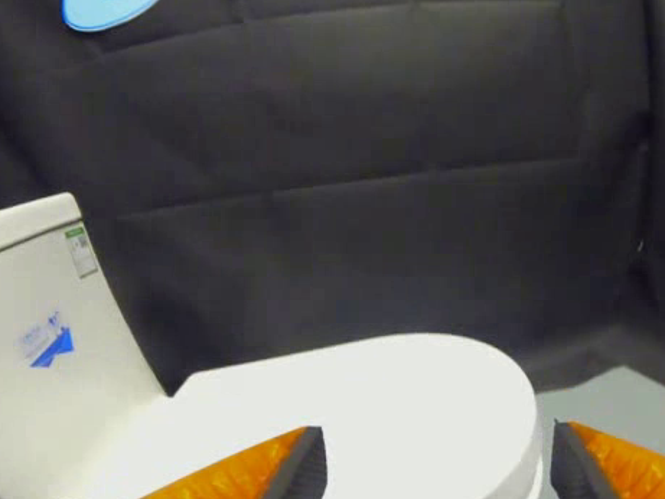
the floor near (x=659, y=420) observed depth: 79.4 centimeters
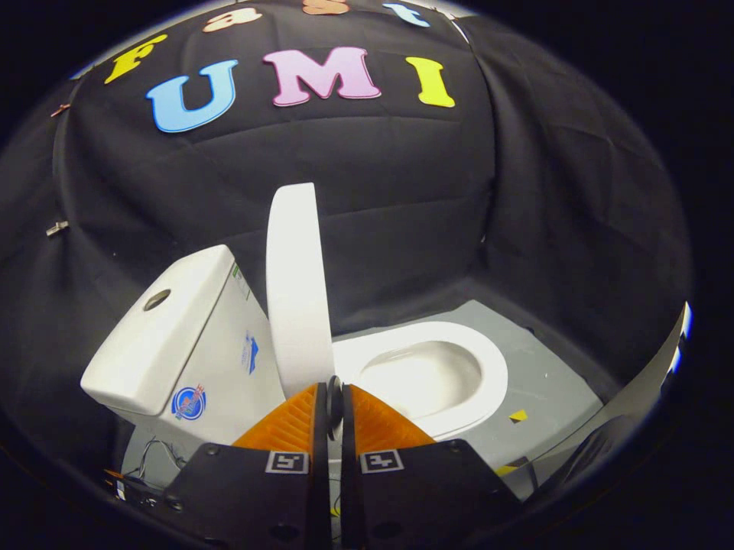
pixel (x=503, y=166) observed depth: 86.3 centimeters
